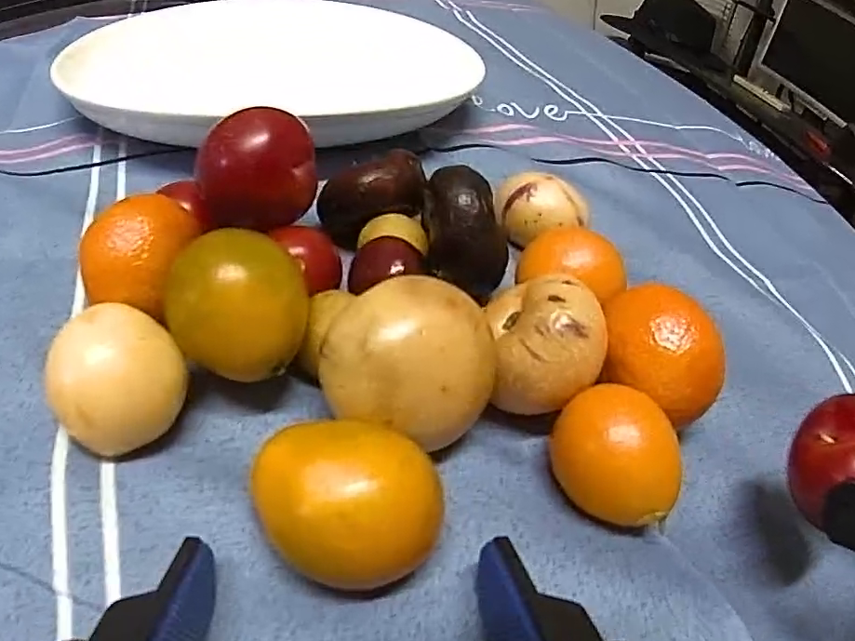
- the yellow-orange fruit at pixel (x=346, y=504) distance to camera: 109 mm
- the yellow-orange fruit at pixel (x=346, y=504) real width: 40 mm
